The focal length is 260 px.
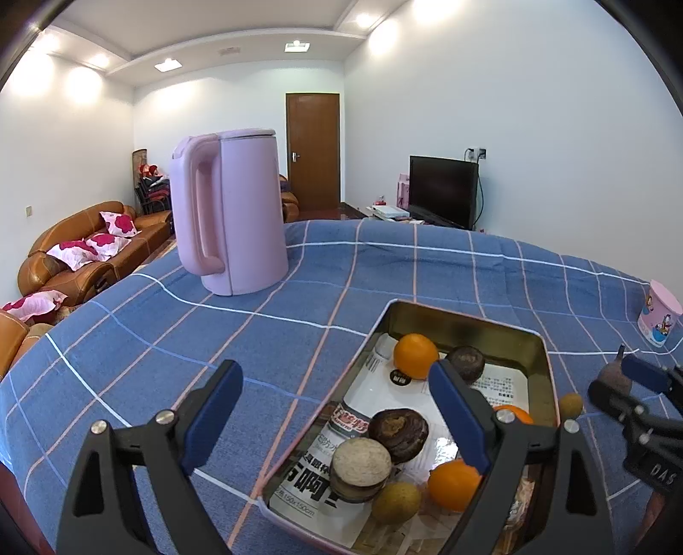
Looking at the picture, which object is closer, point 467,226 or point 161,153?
point 467,226

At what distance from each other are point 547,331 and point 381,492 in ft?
0.928

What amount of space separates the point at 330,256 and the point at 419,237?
0.140 m

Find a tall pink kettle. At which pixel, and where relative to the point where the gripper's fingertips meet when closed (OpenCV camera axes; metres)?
(239, 213), offset (-0.114, -0.130, 0.159)

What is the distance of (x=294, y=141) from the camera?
11.869 feet

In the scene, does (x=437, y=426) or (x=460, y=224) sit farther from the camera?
(x=460, y=224)

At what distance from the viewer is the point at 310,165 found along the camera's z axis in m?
3.881

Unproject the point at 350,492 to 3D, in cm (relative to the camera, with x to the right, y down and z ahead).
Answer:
(0.8, 10.5, 10.7)

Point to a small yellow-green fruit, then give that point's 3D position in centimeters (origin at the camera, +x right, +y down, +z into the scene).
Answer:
(395,502), at (3.1, 10.7, 9.8)

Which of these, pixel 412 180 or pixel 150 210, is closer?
pixel 412 180

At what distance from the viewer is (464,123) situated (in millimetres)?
1370

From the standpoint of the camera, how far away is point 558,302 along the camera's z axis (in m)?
0.291

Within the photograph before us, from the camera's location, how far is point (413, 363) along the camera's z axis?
7.65 inches

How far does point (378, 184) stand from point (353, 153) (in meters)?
1.045

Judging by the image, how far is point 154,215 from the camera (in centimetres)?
264.9

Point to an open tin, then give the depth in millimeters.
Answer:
[461,319], 208 millimeters

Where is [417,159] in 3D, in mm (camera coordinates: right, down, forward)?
(649, -1037, 1776)

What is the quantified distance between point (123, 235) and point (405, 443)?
295.6 cm

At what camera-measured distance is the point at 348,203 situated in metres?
4.096

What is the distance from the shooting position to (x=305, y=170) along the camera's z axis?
12.770 ft
